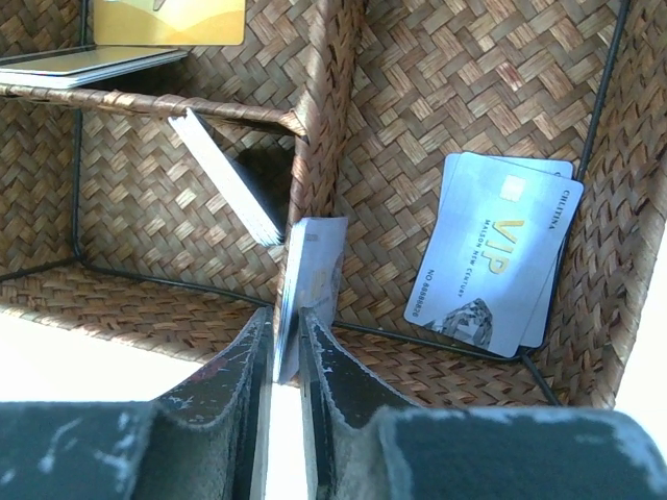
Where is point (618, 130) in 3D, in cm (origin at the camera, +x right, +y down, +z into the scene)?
(11.0, -4.6, 18.3)

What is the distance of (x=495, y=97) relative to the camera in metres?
0.210

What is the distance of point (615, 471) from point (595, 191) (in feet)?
0.618

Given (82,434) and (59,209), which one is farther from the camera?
(59,209)

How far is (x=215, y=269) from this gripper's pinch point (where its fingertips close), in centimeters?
11.2

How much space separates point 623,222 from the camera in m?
0.160

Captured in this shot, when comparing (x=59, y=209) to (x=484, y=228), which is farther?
(x=59, y=209)

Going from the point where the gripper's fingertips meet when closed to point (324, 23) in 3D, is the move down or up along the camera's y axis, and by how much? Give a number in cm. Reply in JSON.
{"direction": "up", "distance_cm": 9.5}

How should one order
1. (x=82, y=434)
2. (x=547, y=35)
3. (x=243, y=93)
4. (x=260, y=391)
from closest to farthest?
(x=82, y=434) → (x=260, y=391) → (x=547, y=35) → (x=243, y=93)

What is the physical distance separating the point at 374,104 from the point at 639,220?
12.1 cm

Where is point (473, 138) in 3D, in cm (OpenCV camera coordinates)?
(6.5, -5.2, 21.5)

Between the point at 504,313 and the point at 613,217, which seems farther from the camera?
the point at 504,313

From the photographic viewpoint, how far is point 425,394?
0.181m

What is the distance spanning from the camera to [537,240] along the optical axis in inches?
8.50

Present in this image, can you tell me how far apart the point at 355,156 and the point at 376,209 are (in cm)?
2.8

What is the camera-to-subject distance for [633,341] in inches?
5.77

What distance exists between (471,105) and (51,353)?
28.6 cm

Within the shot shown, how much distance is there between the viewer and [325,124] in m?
0.167

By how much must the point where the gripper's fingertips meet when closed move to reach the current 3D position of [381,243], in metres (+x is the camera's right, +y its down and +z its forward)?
(0.039, -0.025, 0.081)

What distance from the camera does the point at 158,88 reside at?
23.6 cm

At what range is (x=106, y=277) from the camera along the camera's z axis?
9.91 inches

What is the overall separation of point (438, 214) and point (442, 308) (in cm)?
4.6

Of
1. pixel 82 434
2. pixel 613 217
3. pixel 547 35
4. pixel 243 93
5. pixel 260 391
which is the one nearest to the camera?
pixel 82 434

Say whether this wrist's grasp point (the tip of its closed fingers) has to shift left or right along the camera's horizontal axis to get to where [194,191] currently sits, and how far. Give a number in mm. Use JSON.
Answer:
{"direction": "left", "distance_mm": 61}

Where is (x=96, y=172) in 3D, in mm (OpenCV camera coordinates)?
(-138, -45, 251)

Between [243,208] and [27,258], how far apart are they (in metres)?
0.149

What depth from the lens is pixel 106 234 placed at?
25.6cm
